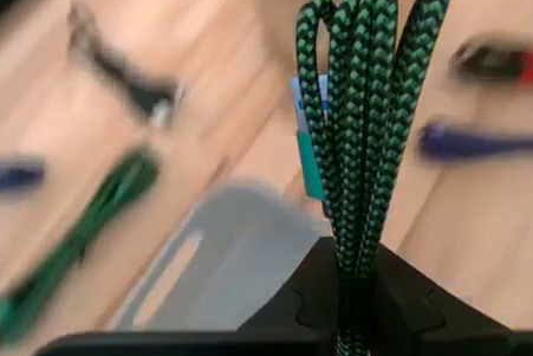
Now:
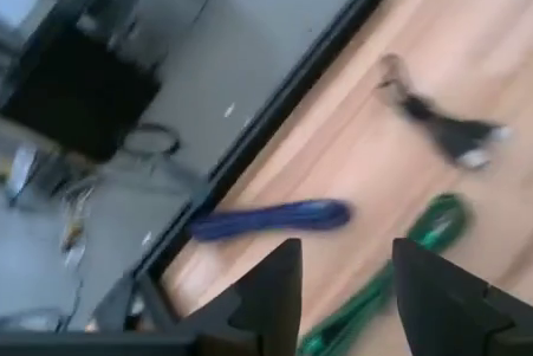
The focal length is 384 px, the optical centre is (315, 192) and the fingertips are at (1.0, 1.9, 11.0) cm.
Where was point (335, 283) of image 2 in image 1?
[27, 245]
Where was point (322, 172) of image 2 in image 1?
[9, 127]
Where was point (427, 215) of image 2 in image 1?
[118, 170]
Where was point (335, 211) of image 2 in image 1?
[21, 176]
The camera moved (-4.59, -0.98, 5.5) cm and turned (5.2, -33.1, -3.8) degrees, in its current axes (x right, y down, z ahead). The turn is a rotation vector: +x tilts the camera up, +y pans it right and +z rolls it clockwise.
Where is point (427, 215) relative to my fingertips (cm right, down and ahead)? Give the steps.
Same point in image 1: (118, 170)
Lens distortion: small
With the camera's turn undone = (118, 170) rotated by (-5.2, 33.1, 3.8) degrees = (356, 202)
Disparity in x = 356 - 427 = -71 px
Pixels from centre = 356 - 315 = 41 px
Depth = (focal length * move right - pixels from centre * move ahead) / disparity = (384 * (-4.59) - 41 * 5.5) / (-71) = (-1762.56 - 225.5) / (-71) = -1988.06 / (-71) = 28.0 cm
Right of the camera = (x - centre x) * depth / focal length = (427 - 315) * 28.0 / 384 = 8.2 cm
Down from the camera = (y - centre y) * depth / focal length = (215 - 192) * 28.0 / 384 = 1.7 cm
From the fingertips = (right, down, depth) - fingertips = (8.2, 1.7, 28.0) - (1.0, 1.9, 11.0) = (7.2, -0.2, 17.0) cm
Between the fingers? no
